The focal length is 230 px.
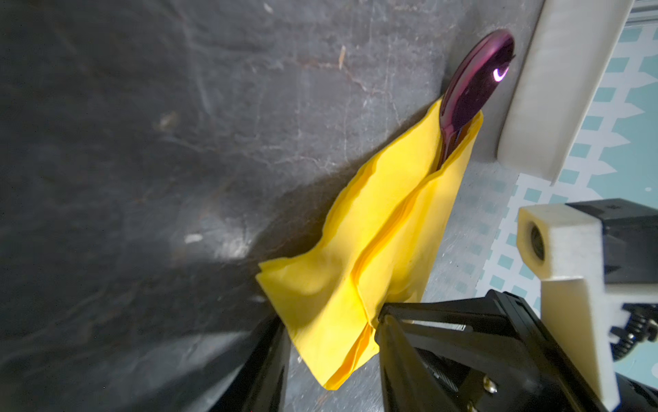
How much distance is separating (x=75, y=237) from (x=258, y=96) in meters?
0.048

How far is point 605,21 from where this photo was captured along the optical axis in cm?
20.7

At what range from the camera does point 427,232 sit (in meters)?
0.160

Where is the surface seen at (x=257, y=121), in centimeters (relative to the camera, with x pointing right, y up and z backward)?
(-2.1, 2.0, -6.4)

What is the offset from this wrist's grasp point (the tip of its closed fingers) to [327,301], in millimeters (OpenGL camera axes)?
(-2, 7, -12)

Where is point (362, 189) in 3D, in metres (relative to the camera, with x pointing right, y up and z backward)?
(0.013, 0.004, -0.101)

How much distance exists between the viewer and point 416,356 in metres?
0.071

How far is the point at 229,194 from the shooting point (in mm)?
65

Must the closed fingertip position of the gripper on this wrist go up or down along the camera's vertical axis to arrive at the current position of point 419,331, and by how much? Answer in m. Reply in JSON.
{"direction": "down", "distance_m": 0.025}

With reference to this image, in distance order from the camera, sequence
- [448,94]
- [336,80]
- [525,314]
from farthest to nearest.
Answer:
[525,314] > [448,94] > [336,80]

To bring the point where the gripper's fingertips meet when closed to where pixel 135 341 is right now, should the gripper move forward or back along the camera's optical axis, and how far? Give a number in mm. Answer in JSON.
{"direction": "back", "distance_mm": 35}

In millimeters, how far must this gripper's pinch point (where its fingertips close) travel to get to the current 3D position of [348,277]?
26

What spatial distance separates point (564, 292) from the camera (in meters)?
0.121

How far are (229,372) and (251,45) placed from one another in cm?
10.0

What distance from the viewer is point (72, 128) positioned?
4.1 centimetres

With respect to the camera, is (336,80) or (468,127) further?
(468,127)

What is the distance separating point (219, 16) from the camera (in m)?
0.051

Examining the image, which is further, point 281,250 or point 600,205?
point 600,205

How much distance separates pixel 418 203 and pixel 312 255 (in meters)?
0.080

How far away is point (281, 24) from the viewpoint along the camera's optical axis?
6.1 cm

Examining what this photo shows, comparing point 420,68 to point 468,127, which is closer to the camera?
point 420,68

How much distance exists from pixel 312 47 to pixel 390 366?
0.105m

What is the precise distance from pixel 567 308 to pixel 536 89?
0.750 feet

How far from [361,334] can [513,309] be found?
4.14 inches

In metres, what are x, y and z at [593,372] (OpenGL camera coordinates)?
(0.126, -0.079, -0.111)

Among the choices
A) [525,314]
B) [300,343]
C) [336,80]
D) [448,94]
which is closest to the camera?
[336,80]

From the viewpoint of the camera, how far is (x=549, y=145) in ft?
0.798
